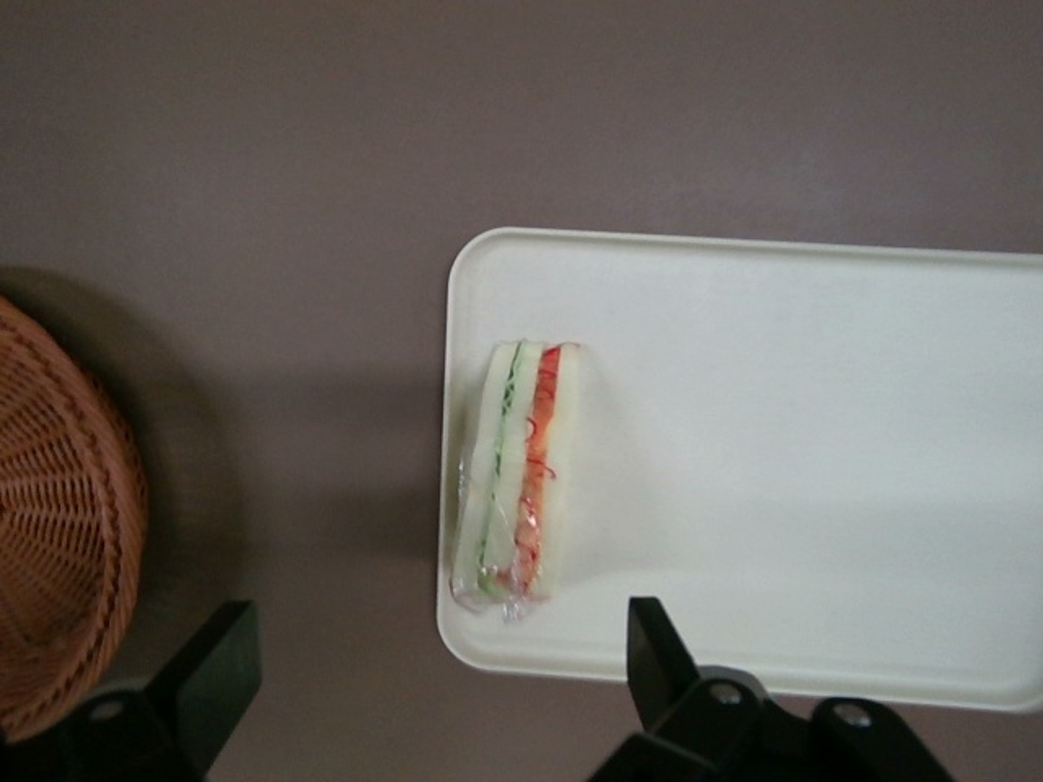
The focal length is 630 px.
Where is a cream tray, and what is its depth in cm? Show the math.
Position in the image: (781, 474)
Edge pixels: (736, 666), (757, 243)
Span in pixels = √((757 − 736)² + (666 − 243)²) = 424 px
Physical span ≈ 25.8 cm
Depth = focal length × physical span / span in pixels = 630 × 25.8 / 424 = 38.3 cm
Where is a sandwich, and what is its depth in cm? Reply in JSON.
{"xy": [517, 471], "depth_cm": 32.6}
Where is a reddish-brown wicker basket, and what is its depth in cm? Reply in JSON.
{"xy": [57, 520], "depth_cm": 38.8}
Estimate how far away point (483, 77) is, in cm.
35.0
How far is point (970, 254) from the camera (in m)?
0.349
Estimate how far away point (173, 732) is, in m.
0.106
